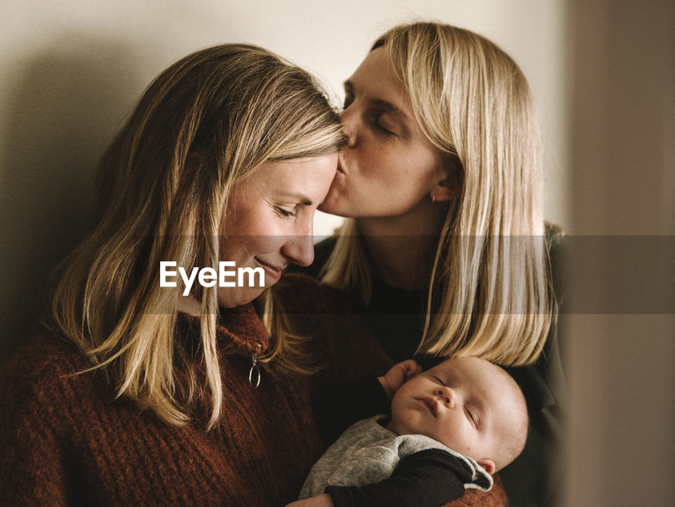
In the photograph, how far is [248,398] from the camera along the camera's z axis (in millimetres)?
905

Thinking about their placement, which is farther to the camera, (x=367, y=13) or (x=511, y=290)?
(x=367, y=13)

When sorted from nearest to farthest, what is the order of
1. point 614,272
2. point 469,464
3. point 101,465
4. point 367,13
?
point 101,465
point 469,464
point 614,272
point 367,13

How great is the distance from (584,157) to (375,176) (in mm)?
373

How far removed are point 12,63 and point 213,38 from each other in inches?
15.2

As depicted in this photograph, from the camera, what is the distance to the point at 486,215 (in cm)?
111

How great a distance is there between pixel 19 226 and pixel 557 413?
939mm

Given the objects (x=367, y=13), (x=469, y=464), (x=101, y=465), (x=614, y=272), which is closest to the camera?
(x=101, y=465)

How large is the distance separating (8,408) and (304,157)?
1.58 feet

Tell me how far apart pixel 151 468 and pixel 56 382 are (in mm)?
157

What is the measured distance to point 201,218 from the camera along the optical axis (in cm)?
83

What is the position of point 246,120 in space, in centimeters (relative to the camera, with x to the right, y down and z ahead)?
(-12, -17, 83)

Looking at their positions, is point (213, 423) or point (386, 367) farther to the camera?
point (386, 367)

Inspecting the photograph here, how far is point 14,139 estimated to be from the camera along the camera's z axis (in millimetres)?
842

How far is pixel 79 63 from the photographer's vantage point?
0.92 m

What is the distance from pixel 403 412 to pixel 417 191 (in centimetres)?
38

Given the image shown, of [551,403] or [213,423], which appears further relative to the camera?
[551,403]

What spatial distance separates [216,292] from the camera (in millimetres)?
861

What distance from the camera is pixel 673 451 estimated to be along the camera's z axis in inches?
37.8

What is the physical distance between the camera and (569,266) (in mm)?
1215

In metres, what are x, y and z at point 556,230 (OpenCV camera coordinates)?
(0.43, -0.04, 1.30)

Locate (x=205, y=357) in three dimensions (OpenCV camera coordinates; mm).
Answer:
(-177, 138, 837)

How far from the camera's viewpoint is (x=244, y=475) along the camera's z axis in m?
0.84
